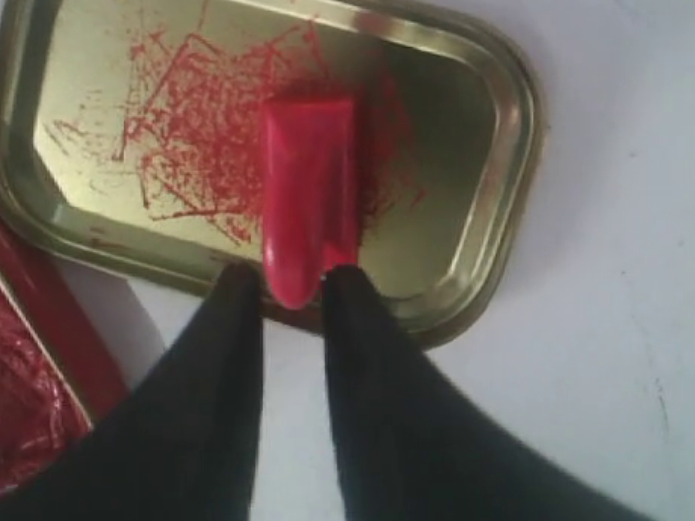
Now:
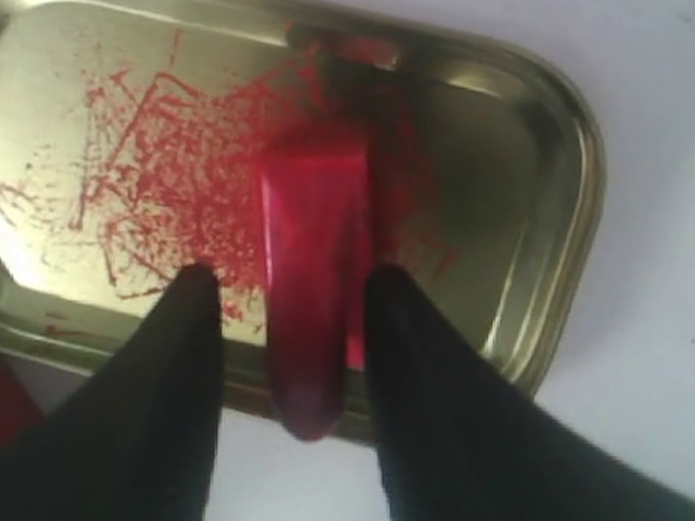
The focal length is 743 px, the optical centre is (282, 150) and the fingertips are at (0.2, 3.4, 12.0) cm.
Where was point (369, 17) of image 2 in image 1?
out of view
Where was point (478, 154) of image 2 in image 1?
[446, 109]
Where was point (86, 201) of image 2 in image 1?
[127, 138]
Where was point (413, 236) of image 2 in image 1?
[392, 176]
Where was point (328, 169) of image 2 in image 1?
[321, 120]
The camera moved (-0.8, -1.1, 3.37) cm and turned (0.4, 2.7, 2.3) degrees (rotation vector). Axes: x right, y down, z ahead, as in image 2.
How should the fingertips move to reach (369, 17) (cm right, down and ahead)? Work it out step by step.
In image 1: out of view, so can't triangulate
Depth: about 14.8 cm
Right of the camera = (x - centre x) * depth / focal length = (369 - 282) * 14.8 / 743 = 1.7 cm
Down from the camera = (y - centre y) * depth / focal length = (17 - 150) * 14.8 / 743 = -2.6 cm
Offset = (right, down, depth) - fingertips = (1.7, -2.6, 14.8) - (0.2, 3.4, 12.0) = (1.5, -6.0, 2.8) cm
Would closing now pinch that exact spot? no
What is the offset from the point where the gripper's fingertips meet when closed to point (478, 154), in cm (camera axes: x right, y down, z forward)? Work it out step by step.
In image 1: (446, 109)
Lens distortion: small
Corrected for the turn = (446, 109) rotated by (-0.4, -2.7, -2.3) degrees = (408, 109)
Parallax in x = 408 - 478 = -70 px
Pixels from centre = 408 - 282 = 126 px
Depth = (focal length * move right - pixels from centre * move ahead) / parallax = (743 * (-0.8) - 126 * 3.37) / (-70) = (-594.4 - 424.62) / (-70) = -1019.02 / (-70) = 14.6 cm
Right of the camera = (x - centre x) * depth / focal length = (478 - 282) * 14.6 / 743 = 3.9 cm
Down from the camera = (y - centre y) * depth / focal length = (154 - 150) * 14.6 / 743 = 0.1 cm
Offset = (right, down, depth) - fingertips = (3.9, 0.1, 14.6) - (0.2, 3.4, 12.0) = (3.7, -3.3, 2.6) cm
Would closing now pinch that exact spot? no
